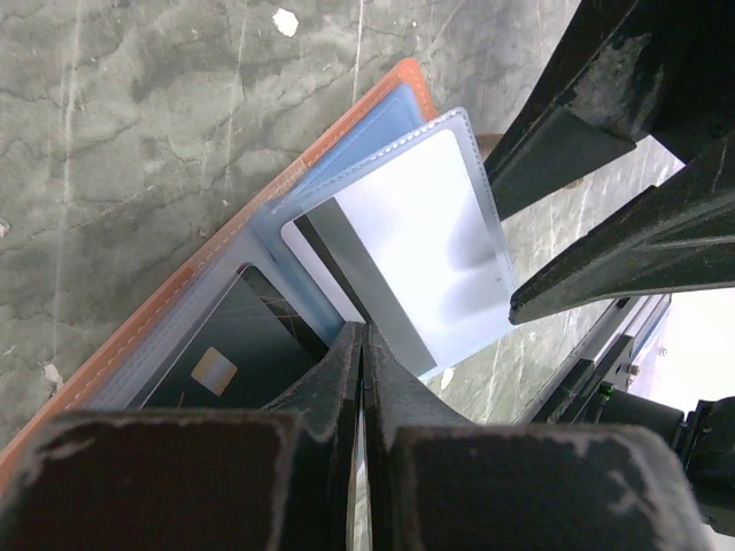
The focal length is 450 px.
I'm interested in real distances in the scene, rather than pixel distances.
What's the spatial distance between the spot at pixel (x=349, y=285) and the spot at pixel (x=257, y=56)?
2.6 in.
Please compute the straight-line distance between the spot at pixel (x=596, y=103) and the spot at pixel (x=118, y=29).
4.8 in.
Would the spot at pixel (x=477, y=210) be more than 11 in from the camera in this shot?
No.
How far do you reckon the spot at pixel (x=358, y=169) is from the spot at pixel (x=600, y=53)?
2.7 in.
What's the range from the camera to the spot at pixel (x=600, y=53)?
4.4 in.
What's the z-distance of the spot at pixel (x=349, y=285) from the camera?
5.4 in.
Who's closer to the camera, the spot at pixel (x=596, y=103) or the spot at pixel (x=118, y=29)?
The spot at pixel (x=118, y=29).
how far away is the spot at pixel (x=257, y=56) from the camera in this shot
4.6 in.
